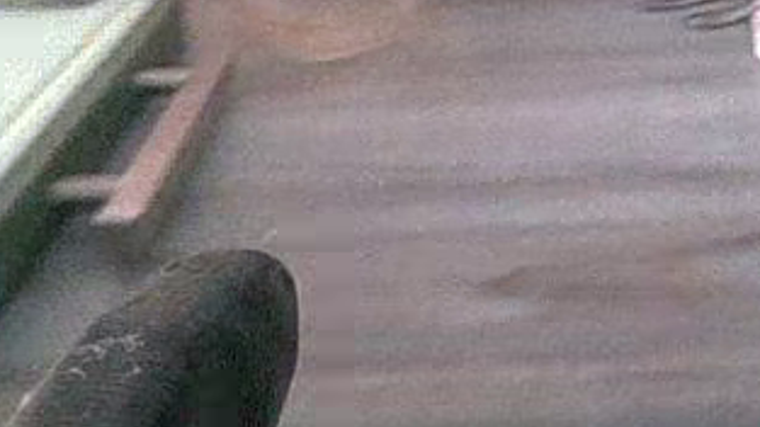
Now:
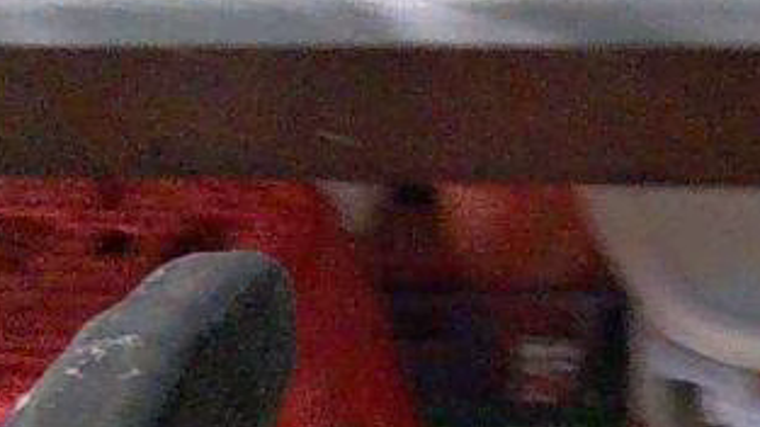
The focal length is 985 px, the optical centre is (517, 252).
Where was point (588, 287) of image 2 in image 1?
out of view
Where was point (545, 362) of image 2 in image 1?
out of view
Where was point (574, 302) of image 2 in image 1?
out of view
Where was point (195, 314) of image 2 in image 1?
on the gripper
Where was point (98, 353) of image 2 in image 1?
on the gripper
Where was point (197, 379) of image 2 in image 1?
on the gripper
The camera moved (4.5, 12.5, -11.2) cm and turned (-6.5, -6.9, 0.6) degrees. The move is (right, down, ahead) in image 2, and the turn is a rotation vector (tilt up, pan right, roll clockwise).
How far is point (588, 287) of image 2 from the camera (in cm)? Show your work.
In image 1: out of view, so can't triangulate
Estimated depth ≈ 95.3 cm
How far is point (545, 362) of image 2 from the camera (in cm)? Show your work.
In image 1: out of view, so can't triangulate
Estimated depth ≈ 100.6 cm
